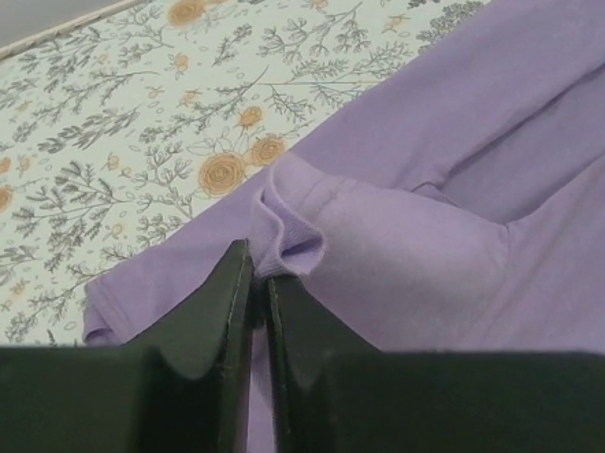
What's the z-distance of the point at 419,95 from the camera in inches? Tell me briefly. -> 15.5 inches.
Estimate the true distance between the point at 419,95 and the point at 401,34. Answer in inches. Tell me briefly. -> approx 2.9 inches
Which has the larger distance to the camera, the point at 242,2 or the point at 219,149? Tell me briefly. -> The farther one is the point at 242,2.
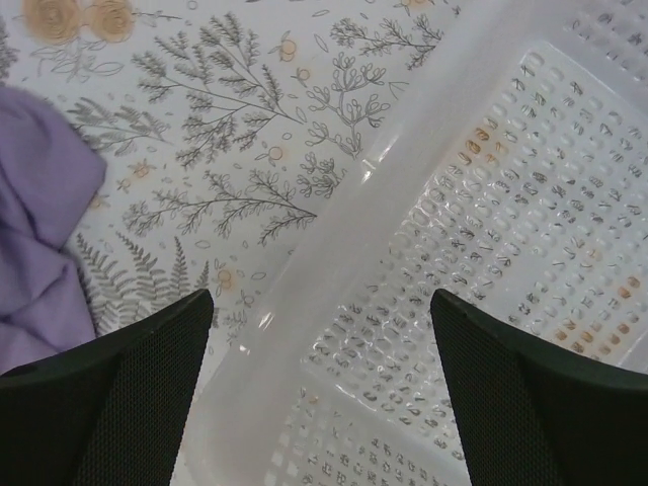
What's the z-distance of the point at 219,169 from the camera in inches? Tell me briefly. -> 10.8 inches.
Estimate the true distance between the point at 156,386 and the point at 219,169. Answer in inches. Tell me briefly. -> approx 7.7 inches
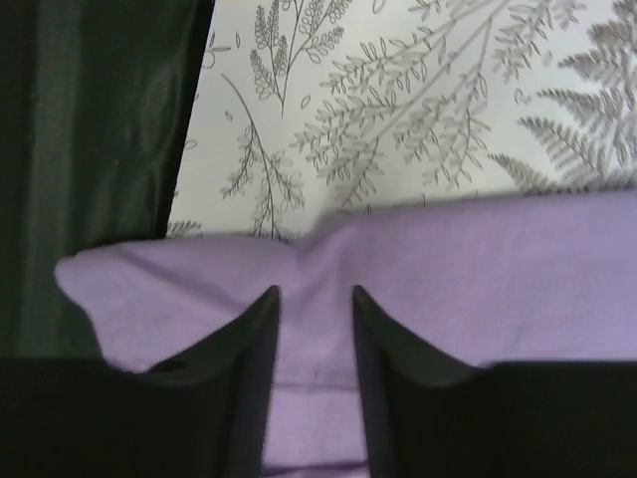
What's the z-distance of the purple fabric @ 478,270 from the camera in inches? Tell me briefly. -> 7.3 inches.
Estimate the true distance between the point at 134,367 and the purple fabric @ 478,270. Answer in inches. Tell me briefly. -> approx 7.2 inches
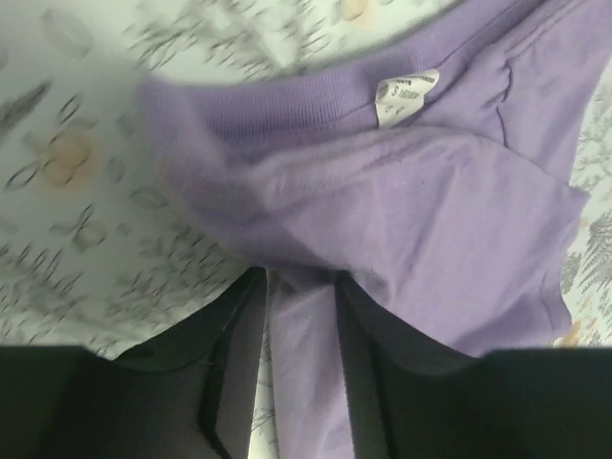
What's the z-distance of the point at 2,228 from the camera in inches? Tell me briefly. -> 4.0 inches.
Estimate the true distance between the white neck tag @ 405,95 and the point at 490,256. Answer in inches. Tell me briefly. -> approx 5.4 inches
